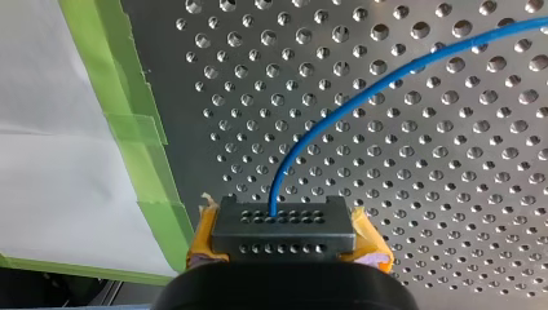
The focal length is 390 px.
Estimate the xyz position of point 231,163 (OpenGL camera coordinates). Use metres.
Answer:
(-0.033, 0.002, -0.293)

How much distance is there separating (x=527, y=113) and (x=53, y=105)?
0.32 meters

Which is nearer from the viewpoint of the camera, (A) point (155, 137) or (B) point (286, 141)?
(B) point (286, 141)

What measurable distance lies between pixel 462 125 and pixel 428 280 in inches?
6.49

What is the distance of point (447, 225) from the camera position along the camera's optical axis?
291mm

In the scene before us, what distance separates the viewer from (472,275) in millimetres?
324

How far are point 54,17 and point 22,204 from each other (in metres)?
0.24

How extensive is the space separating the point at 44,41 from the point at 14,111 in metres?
0.09

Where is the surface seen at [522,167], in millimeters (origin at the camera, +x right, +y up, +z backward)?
(156, -1, -247)

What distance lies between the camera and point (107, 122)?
0.953 ft

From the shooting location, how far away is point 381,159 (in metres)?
0.26

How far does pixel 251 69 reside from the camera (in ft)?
0.78

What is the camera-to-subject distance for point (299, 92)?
0.788 ft

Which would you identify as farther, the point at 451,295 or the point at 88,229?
the point at 88,229

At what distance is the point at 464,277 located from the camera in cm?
32.7

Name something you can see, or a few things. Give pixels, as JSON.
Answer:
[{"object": "blue cable", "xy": [341, 111]}]

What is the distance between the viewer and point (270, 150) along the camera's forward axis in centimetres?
27.7

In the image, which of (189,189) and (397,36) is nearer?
(397,36)
